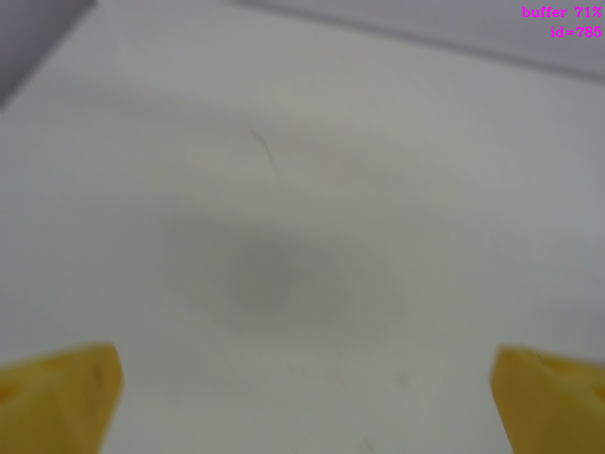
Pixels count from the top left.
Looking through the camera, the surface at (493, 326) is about 276 millimeters away.
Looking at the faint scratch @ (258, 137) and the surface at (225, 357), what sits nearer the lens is the surface at (225, 357).
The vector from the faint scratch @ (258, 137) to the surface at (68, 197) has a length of 169 millimeters.
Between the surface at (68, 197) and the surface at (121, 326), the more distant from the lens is the surface at (68, 197).
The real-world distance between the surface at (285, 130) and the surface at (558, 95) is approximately 325 millimeters.
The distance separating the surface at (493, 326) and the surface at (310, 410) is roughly 151 millimeters.
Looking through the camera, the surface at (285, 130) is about 357 millimeters away.
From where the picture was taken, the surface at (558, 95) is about 423 millimeters away.
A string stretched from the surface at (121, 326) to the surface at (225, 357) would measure 75 millimeters.
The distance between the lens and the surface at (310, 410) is 237 millimeters.
